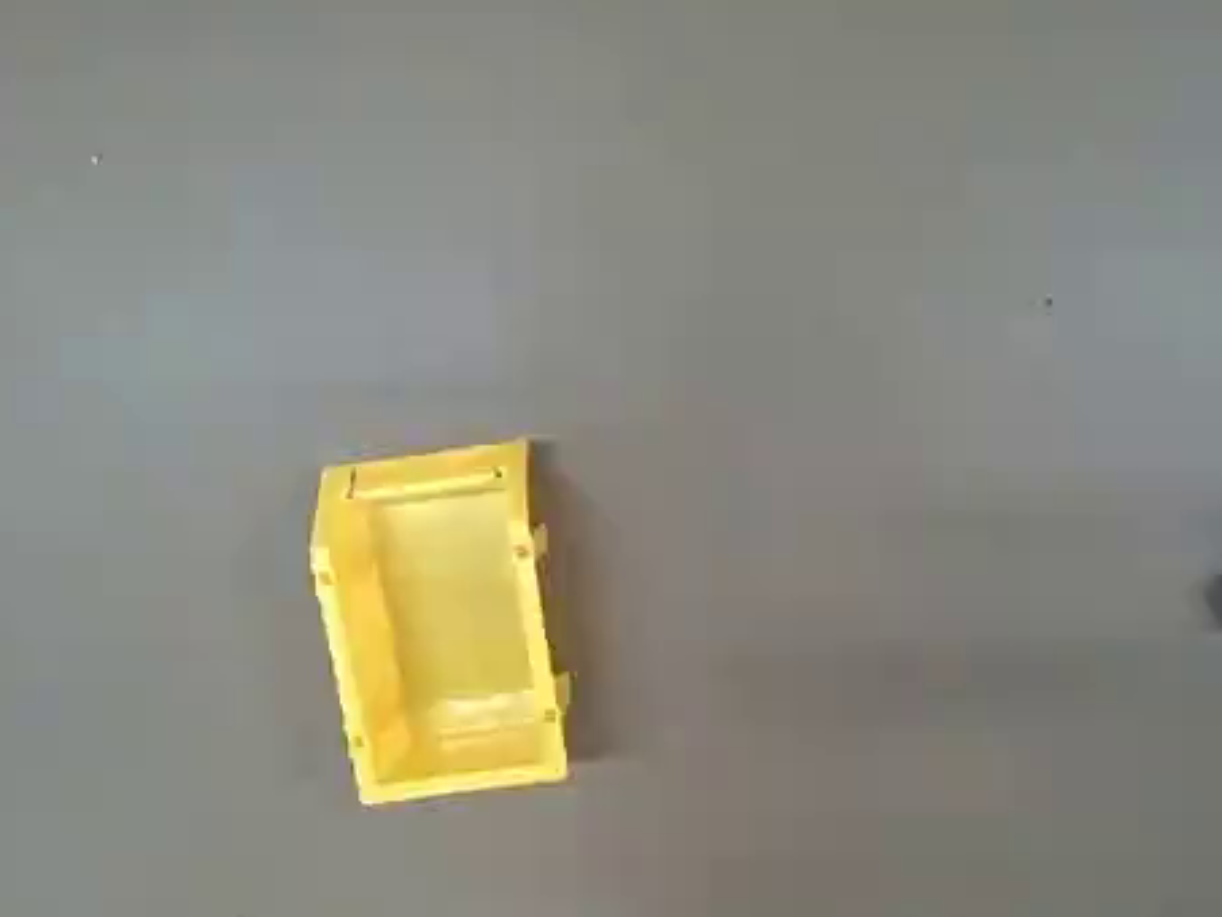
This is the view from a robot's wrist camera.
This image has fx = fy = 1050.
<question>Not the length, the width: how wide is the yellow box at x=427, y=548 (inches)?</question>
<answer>4.6 in</answer>
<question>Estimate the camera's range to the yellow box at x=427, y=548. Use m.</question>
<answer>0.610 m</answer>
